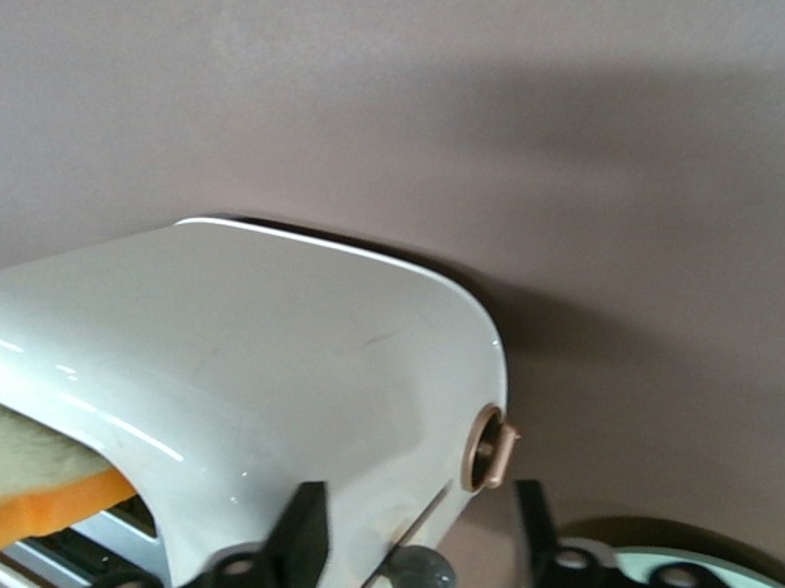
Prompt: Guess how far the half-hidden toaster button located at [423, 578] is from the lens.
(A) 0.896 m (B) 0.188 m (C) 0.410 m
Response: (B) 0.188 m

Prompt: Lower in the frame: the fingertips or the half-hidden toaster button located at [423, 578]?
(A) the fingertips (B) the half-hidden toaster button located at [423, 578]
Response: (B) the half-hidden toaster button located at [423, 578]

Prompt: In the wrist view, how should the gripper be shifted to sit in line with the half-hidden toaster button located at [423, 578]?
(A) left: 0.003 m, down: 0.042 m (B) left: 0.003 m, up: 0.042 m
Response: (A) left: 0.003 m, down: 0.042 m

